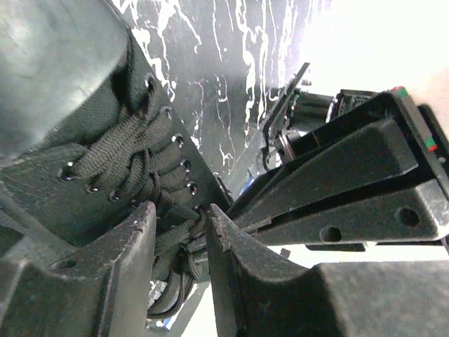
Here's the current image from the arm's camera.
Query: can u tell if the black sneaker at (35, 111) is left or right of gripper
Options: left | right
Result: left
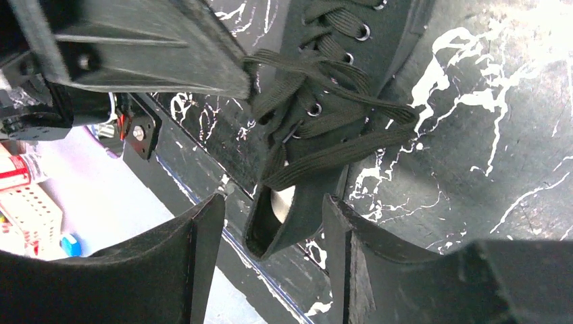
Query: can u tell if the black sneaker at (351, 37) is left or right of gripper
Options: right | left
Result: right
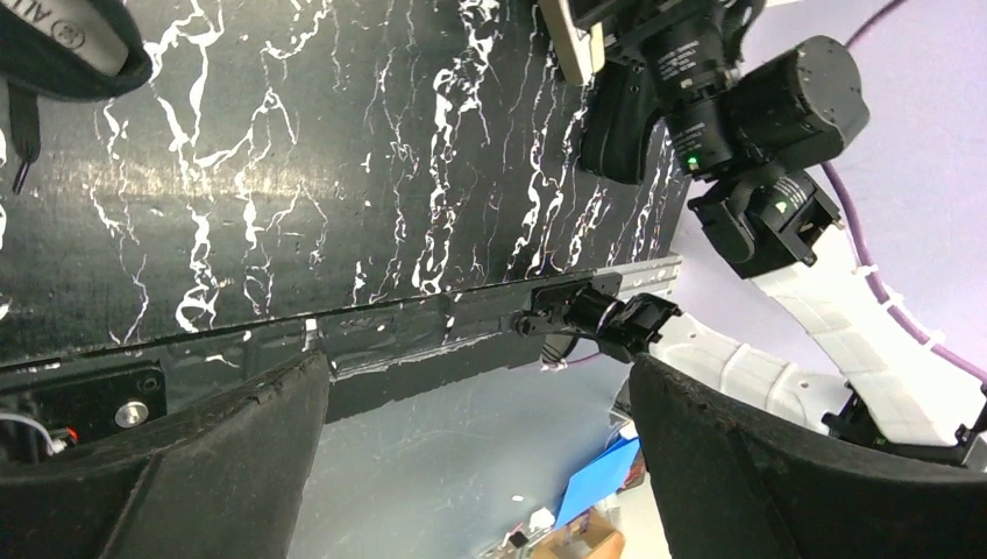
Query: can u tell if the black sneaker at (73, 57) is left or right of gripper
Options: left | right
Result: left
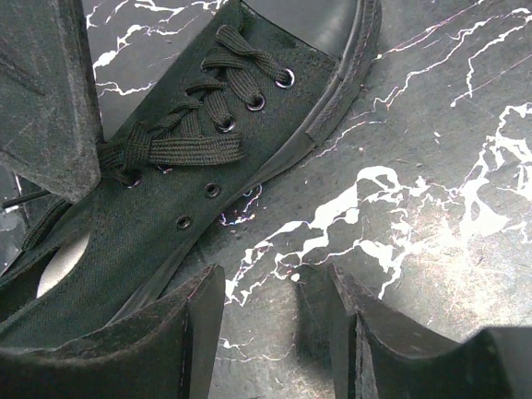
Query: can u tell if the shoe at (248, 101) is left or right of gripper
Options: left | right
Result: left
